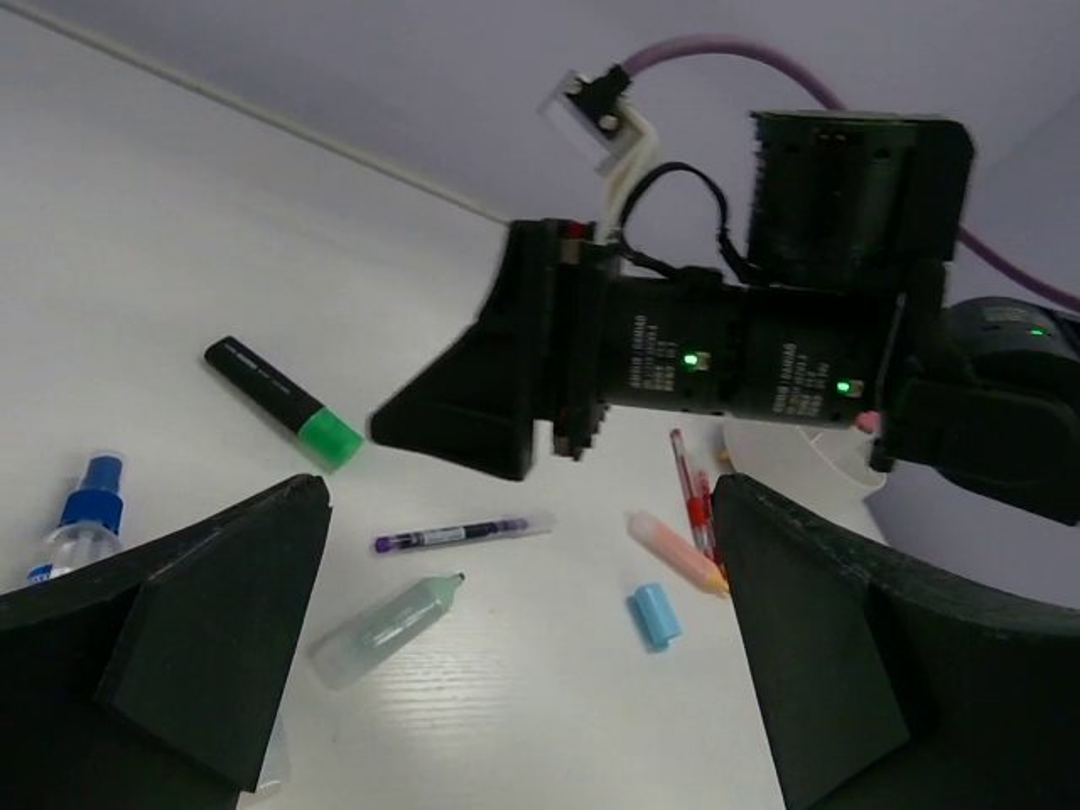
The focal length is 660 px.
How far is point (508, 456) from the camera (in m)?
0.260
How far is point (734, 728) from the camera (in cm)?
46.2
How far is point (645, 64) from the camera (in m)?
0.625
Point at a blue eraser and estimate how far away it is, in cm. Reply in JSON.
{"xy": [653, 615], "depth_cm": 46.3}
